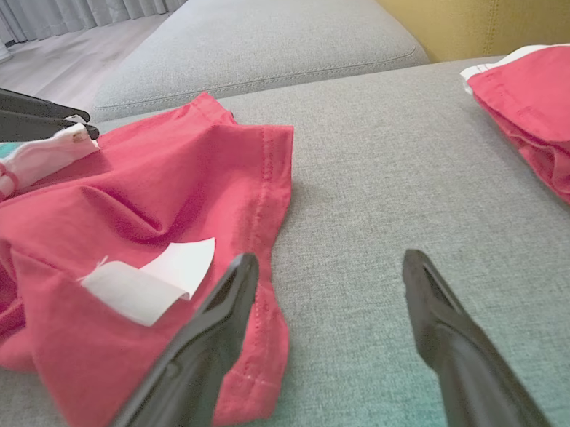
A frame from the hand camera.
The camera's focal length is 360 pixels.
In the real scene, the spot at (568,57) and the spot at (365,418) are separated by 9.7 inches, point to point.
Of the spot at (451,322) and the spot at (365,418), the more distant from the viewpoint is the spot at (365,418).
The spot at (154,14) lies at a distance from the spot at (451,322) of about 153.3 inches.
